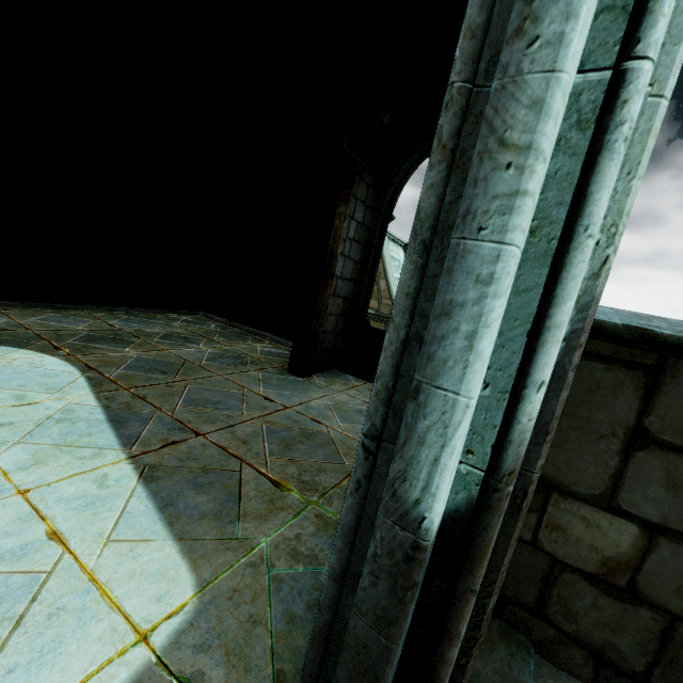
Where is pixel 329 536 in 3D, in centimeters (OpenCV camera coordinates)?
(-8, 122, 213)

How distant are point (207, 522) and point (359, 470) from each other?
1.47m

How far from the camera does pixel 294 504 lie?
2.36m

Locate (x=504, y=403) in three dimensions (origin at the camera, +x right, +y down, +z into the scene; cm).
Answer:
(40, 15, 85)

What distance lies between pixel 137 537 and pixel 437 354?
6.34 ft

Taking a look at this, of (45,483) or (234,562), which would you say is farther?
(45,483)

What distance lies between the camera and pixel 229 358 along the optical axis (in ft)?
18.1

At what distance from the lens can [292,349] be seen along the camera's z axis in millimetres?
5453

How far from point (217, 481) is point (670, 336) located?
2.63 meters

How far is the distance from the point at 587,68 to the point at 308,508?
2.49 meters

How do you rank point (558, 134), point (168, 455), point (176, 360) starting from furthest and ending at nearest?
point (176, 360), point (168, 455), point (558, 134)

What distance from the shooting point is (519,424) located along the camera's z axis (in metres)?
0.81

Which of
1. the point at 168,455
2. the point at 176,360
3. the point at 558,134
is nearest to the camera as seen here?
the point at 558,134

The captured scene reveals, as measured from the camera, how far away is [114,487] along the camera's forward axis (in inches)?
84.1

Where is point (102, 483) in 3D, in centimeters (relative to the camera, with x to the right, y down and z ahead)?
(-150, 89, 214)

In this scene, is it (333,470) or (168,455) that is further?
(333,470)

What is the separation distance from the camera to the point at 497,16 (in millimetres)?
826

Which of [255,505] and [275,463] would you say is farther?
[275,463]

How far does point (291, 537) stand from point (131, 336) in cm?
473

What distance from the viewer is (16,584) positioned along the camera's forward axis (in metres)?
1.45

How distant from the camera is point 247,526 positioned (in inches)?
81.1

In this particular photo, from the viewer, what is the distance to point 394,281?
18.3 meters

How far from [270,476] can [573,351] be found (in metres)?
2.30
